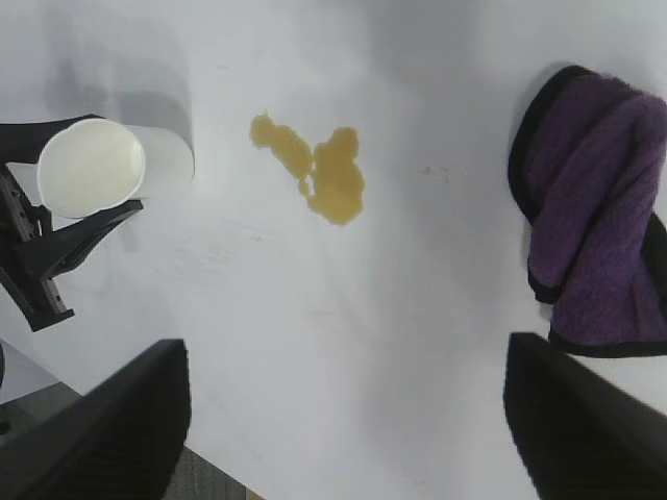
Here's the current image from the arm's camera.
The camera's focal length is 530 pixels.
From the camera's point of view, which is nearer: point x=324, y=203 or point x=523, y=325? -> Point x=523, y=325.
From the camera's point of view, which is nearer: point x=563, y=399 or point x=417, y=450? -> Point x=563, y=399.
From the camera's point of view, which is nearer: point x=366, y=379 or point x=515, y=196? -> Point x=515, y=196.
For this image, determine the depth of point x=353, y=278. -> About 32.3 centimetres.
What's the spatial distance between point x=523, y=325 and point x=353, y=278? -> About 10.2 centimetres.
